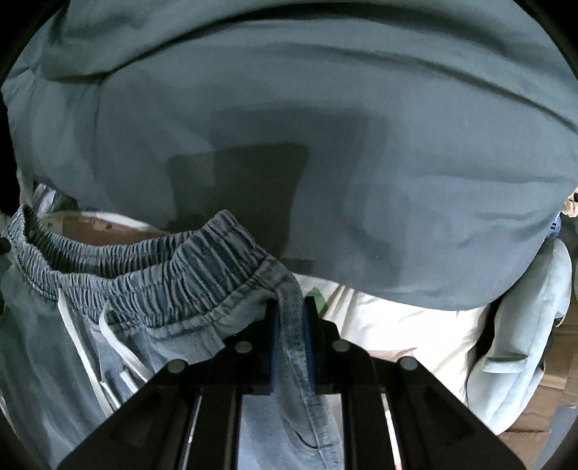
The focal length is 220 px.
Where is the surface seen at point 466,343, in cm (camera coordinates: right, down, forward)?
(18.6, 10.4, 16.2)

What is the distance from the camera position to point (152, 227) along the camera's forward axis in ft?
0.673

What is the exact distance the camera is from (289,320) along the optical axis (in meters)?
0.112

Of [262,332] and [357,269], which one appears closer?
[262,332]

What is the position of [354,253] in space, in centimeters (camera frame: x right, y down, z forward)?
(5.2, 0.7, 17.8)

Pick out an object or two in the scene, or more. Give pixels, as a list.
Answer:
- large grey-blue quilt (325,127)

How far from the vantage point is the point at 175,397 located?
0.157 ft

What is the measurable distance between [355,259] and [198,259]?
4.86 inches

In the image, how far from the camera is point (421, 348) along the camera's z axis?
0.173m

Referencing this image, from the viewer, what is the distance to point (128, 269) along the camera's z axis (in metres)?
0.146

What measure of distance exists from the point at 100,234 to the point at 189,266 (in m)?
0.177

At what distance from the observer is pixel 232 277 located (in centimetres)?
12.5

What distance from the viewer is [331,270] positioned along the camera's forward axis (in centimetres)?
19.9

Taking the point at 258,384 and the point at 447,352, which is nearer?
the point at 258,384

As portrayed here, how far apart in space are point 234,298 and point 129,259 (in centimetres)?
10.5

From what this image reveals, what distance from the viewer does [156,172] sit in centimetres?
15.9

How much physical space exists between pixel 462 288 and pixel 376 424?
0.632 feet

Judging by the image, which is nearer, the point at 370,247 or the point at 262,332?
the point at 262,332
